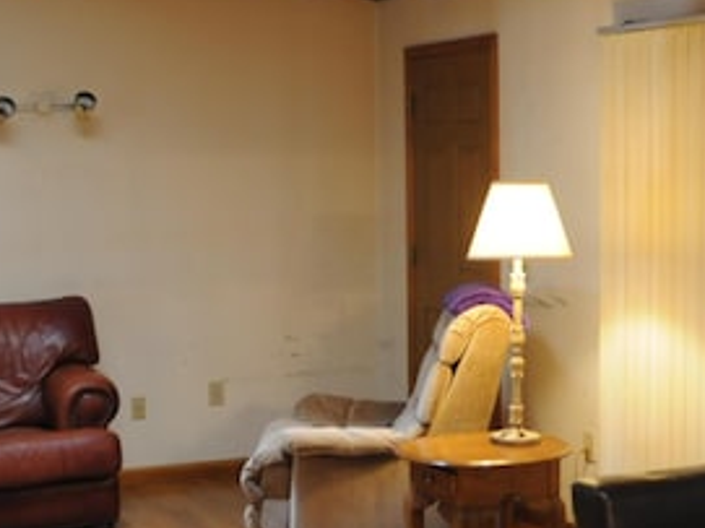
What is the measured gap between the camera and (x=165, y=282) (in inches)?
252

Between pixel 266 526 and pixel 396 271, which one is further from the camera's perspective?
pixel 396 271

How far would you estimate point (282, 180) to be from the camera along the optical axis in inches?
262

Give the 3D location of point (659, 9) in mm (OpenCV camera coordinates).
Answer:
(1085, -901, 4754)

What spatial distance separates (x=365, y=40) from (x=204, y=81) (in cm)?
89

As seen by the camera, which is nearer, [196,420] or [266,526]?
[266,526]

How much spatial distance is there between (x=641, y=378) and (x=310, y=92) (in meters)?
2.64

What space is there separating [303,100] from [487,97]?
1.19m

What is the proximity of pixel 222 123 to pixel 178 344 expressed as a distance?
1098 millimetres

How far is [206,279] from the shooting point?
6.49m

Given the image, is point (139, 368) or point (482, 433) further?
point (139, 368)

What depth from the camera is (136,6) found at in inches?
247

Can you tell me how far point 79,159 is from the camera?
6.19 metres

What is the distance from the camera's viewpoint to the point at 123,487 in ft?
20.4

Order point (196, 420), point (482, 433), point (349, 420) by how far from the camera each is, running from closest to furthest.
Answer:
point (482, 433)
point (349, 420)
point (196, 420)

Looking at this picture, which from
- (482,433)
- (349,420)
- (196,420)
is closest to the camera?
(482,433)

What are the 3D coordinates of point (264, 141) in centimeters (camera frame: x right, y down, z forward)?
(-44, -60, 660)

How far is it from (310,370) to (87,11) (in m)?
2.06

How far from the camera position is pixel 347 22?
6.74m

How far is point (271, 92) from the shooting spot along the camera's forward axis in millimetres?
6603

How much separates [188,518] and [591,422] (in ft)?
5.84

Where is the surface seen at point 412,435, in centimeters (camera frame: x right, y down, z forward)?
(22, 62, 479)

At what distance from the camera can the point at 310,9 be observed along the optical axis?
6.66 metres
